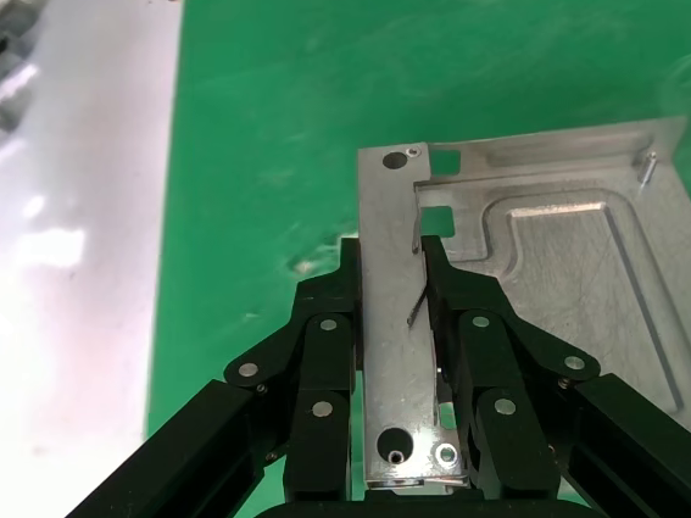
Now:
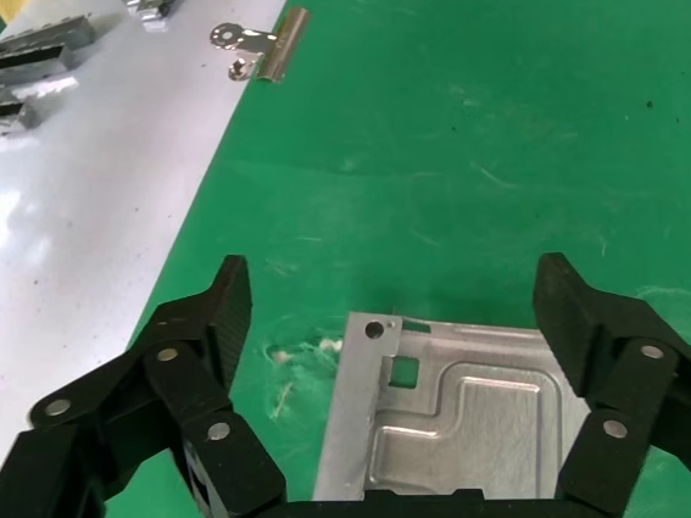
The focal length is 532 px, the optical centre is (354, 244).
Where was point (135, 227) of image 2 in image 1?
[142, 191]
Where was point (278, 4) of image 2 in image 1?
out of view
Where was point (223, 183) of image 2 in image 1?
[192, 111]
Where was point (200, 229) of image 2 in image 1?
[184, 167]
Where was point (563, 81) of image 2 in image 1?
out of view
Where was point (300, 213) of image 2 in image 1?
[278, 114]
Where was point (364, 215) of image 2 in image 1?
[345, 91]
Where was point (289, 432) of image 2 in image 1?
hidden
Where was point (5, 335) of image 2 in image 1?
[64, 332]
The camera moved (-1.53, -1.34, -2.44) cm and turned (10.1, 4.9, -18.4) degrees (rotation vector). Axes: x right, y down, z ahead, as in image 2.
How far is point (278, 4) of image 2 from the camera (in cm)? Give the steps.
Match in image 1: out of view, so can't triangulate
Depth ~ 61.1 cm
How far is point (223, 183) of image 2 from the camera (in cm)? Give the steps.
Match in image 1: (192, 111)
Lens distortion: small
Corrected for the turn = (192, 111) rotated by (-10.1, -4.9, 18.4) degrees = (184, 153)
Disparity in x = 184 - 223 = -39 px
Pixels from centre = 184 - 354 = -170 px
Depth = (focal length * move right - pixels from centre * move ahead) / disparity = (532 * (-1.53) - (-170) * (-2.44)) / (-39) = (-813.96 - 414.8) / (-39) = -1228.76 / (-39) = 31.5 cm
